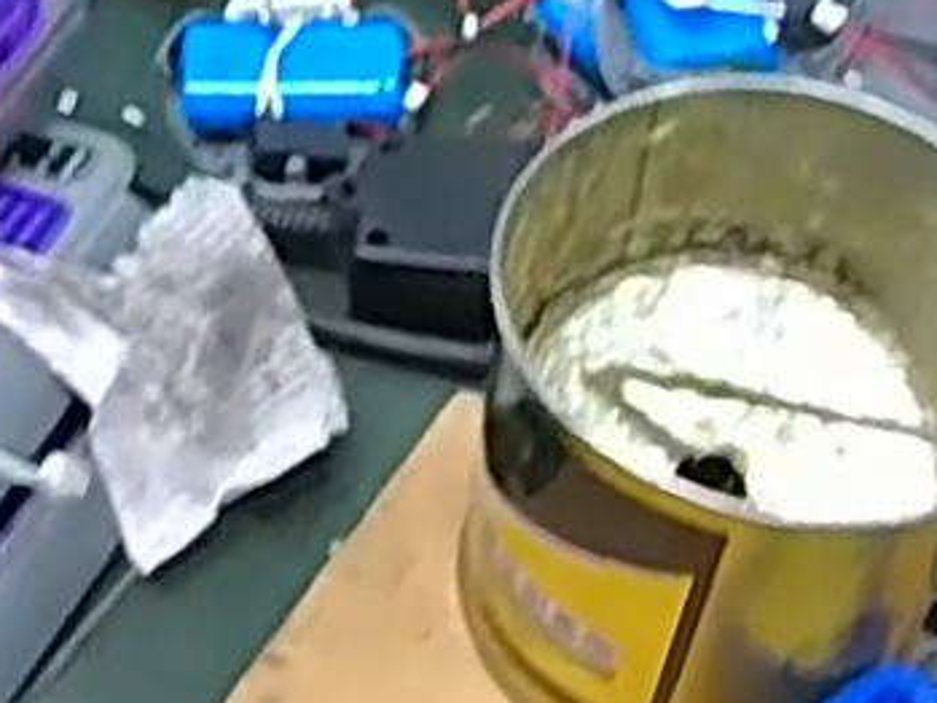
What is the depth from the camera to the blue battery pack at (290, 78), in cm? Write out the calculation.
Edge pixels: (170, 79), (413, 77)
Real span parallel to the image plane ≈ 7.3 cm
Span in pixels = sqrt((413 - 170)^2 + (79 - 77)^2) = 243 px
Focal length ≈ 1880 px
Distance from the camera = focal length * real span / span in pixels = 1880 * 7.3 / 243 = 56.5 cm
